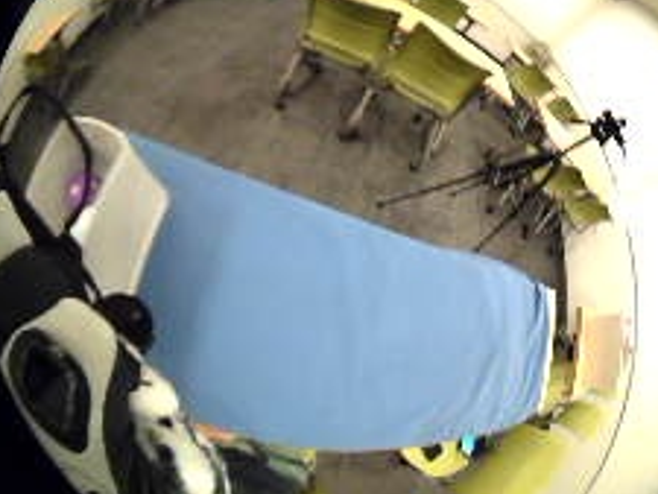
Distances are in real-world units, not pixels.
From the point at (481, 133) to the point at (337, 95) it is 1.55m.
Seen from the camera, the point at (481, 133) lies at a depth of 1.78m.
Of the point at (258, 217) and the point at (337, 95), the one nearer the lens is the point at (258, 217).
Of the point at (478, 115) and the point at (460, 328), nearest the camera position is the point at (460, 328).
The distance from the camera to the point at (440, 168) is 1.50m.
In this image, the depth of the point at (185, 279) is roughly 0.35m.
The direct distance between the point at (440, 168) and the point at (258, 217) works out to 1.57m.
